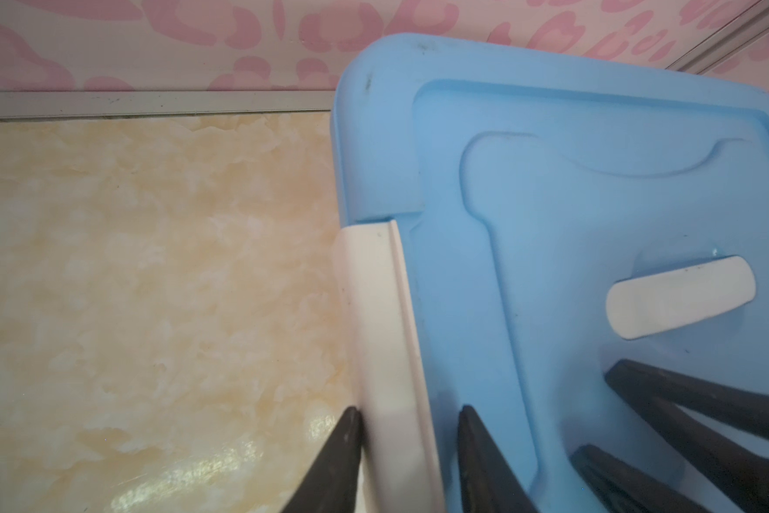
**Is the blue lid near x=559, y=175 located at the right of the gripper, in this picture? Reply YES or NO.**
YES

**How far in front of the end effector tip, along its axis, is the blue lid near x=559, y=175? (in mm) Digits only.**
71

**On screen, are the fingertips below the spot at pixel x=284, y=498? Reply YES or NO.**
NO

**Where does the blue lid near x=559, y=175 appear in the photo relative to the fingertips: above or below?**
above

